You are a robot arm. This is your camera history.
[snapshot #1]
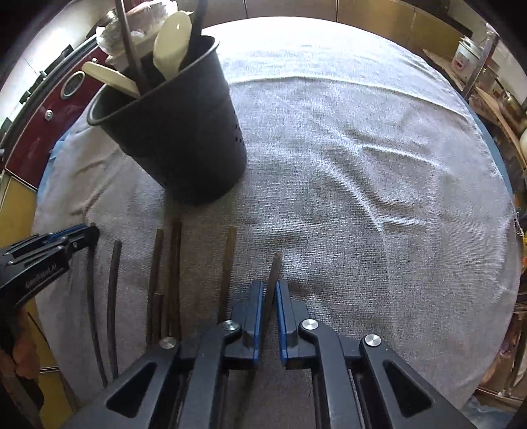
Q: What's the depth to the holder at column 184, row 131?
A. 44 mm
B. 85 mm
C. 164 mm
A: B.
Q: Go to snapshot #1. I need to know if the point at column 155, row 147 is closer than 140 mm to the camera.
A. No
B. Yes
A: B.
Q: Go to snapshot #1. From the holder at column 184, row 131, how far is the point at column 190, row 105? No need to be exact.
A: 15 mm
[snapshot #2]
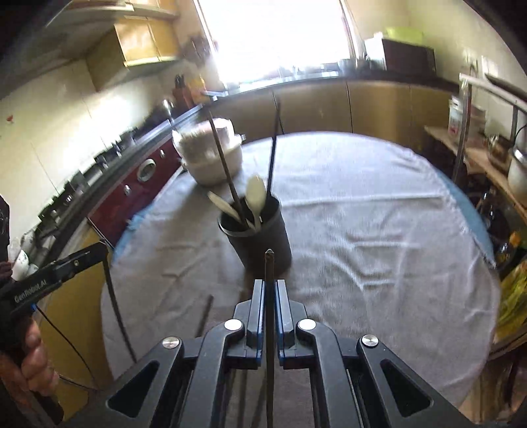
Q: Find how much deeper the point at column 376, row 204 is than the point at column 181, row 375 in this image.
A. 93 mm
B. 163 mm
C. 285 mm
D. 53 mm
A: C.
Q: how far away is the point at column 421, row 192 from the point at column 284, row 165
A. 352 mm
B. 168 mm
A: A.
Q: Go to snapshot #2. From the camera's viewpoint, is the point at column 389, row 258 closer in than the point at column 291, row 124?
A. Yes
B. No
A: A.
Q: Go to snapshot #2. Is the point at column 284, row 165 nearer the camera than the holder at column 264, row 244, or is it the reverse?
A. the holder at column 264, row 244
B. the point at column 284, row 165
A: A.
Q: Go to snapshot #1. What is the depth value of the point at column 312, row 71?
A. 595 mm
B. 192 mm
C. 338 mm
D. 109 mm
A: B.
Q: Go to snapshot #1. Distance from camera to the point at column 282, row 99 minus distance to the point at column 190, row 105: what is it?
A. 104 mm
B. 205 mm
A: A.
